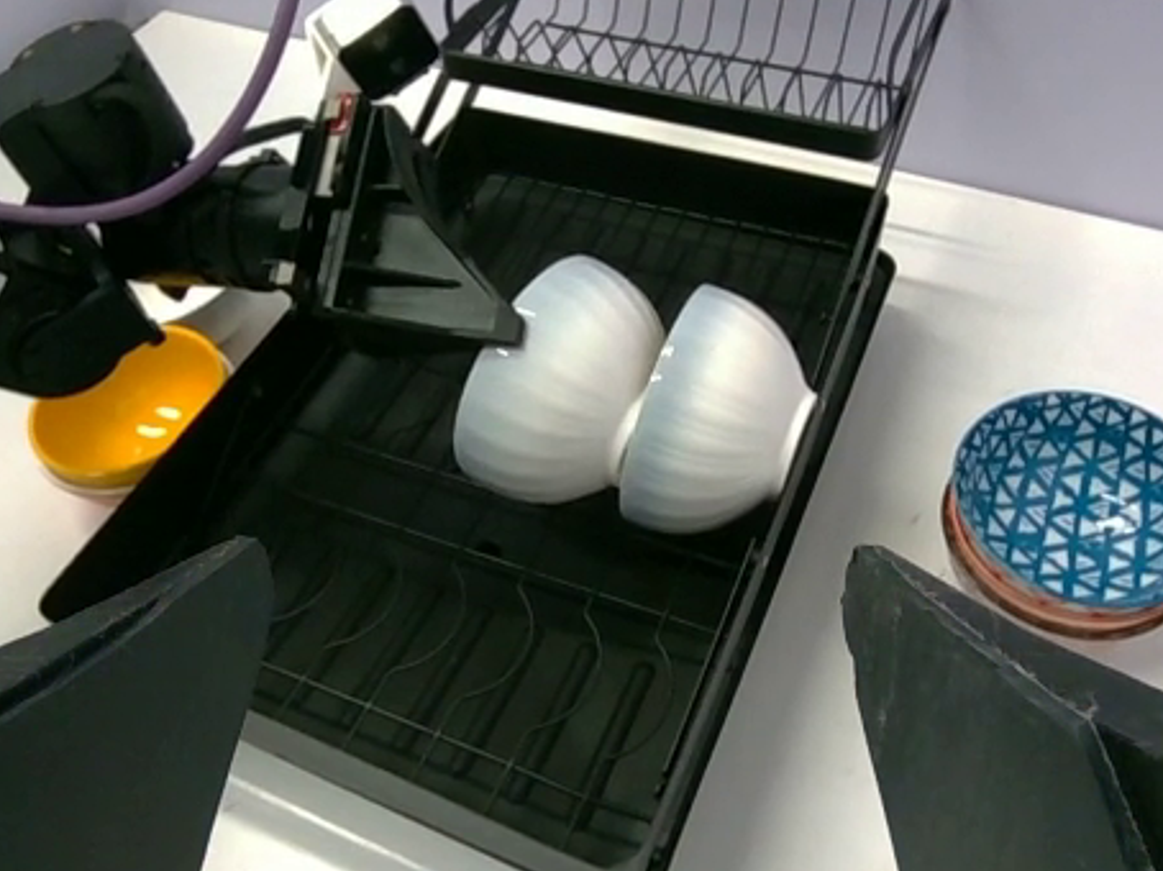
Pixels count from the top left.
<question>I'm wondering whether the white bowl at pixel x=541, y=431 is less wide than 11cm. Reply YES or NO.</question>
<answer>YES.</answer>
<question>Of the blue-patterned bowl at pixel x=1082, y=493 and the white bowl at pixel x=541, y=431, which one is farther from the camera? Use a full sentence.</question>
<answer>Of the white bowl at pixel x=541, y=431 and the blue-patterned bowl at pixel x=1082, y=493, the more distant from the viewpoint is the blue-patterned bowl.</answer>
<question>Okay, and how long is the white bowl at pixel x=541, y=431, in centimetres? Use a full sentence.</question>
<answer>End to end, the white bowl at pixel x=541, y=431 spans about 11.2cm.</answer>
<question>depth from camera for the dish rack at pixel x=511, y=672
Answer in centimetres. Use a full sentence.</question>
<answer>Relative to the camera, the dish rack at pixel x=511, y=672 sits at a depth of 48.9cm.</answer>
<question>Next, the distance between the white bowl at pixel x=541, y=431 and the blue-patterned bowl at pixel x=1082, y=493. Answer in centimetres. Use a full sentence.</question>
<answer>The distance of the white bowl at pixel x=541, y=431 from the blue-patterned bowl at pixel x=1082, y=493 is about 28.0cm.</answer>
